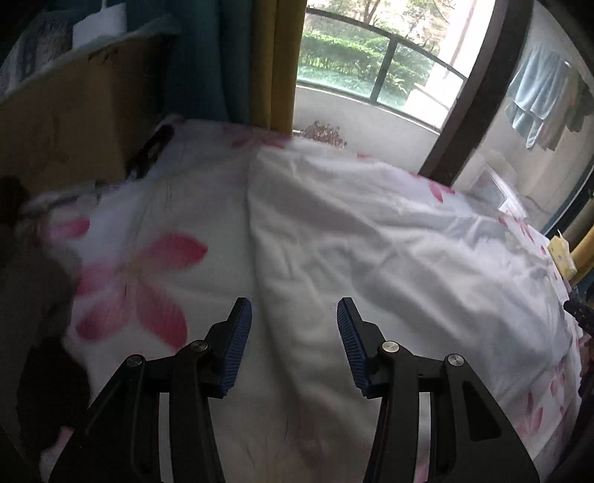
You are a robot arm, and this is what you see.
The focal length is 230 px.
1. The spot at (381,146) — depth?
Close to 168.2 centimetres.
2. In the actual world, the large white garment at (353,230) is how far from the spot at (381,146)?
Looks like 180.6 centimetres.
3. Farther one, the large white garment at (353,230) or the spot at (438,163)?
I think the spot at (438,163).
